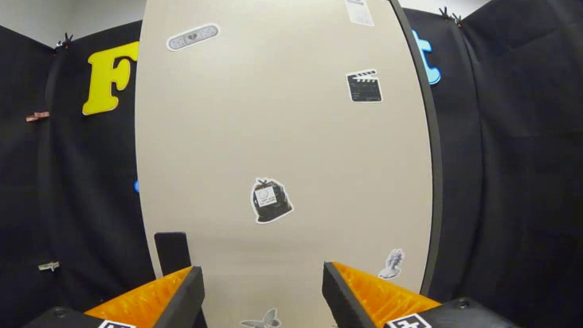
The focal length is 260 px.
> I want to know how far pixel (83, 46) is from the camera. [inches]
28.9
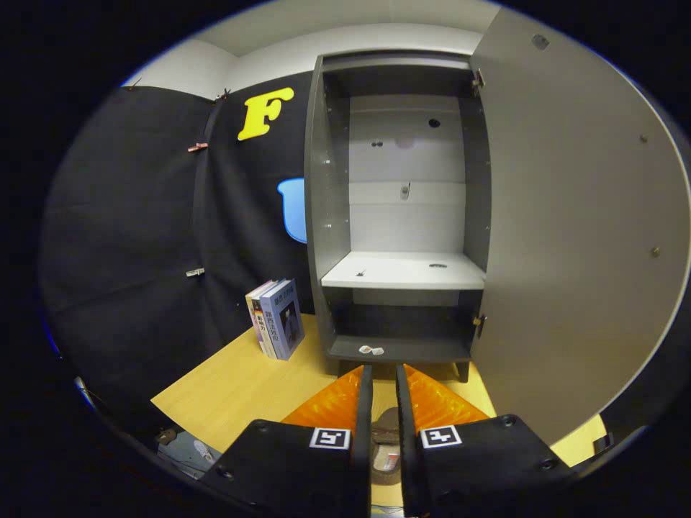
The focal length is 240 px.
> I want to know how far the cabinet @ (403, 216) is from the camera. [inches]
26.2
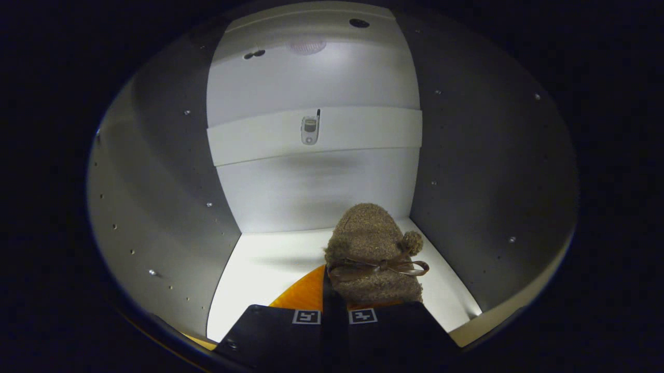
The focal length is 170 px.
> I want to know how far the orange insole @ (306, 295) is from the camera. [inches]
3.5
